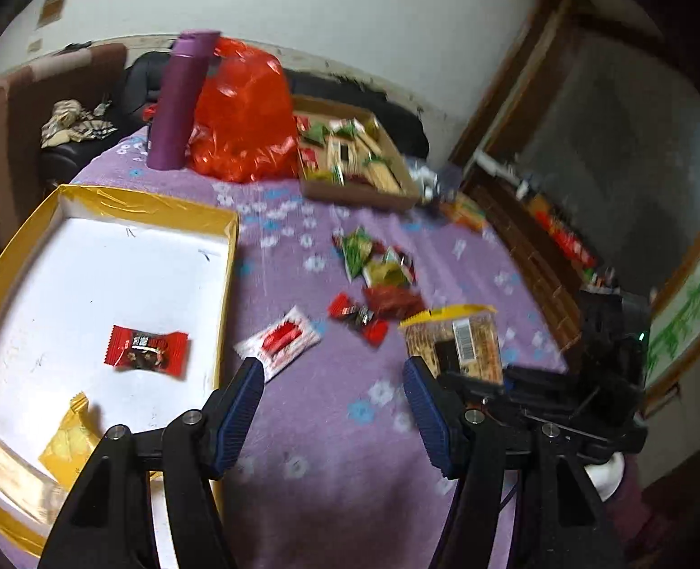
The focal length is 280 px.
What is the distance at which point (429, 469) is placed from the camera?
0.20 meters

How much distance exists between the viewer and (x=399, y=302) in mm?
294

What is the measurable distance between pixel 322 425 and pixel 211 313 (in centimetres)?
12.9

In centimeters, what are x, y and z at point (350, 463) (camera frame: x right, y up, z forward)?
(0.2, -13.5, 17.9)

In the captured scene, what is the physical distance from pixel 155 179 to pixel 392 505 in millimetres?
452

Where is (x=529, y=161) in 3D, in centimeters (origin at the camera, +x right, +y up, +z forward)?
(109.7, 74.1, 130.5)

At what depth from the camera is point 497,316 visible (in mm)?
414

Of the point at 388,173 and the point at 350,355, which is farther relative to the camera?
the point at 388,173

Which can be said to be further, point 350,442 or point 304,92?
point 304,92

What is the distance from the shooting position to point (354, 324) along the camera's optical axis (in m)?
0.27

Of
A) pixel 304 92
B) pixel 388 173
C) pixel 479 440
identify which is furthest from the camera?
pixel 304 92

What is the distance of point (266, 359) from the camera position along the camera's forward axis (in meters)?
0.20

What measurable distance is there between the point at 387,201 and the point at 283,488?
418 mm

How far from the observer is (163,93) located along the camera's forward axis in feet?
0.81

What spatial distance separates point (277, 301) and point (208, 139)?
27.6cm

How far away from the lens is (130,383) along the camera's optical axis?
5.57 inches

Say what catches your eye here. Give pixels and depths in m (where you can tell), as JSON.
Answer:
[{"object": "white-and-red sachet", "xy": [280, 342], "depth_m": 0.218}, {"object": "red wrapped candy", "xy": [145, 349], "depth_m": 0.152}, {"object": "yellow snack pack", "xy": [72, 437]}, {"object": "gold-rimmed white tray", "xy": [227, 263]}]

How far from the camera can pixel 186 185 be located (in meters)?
0.31
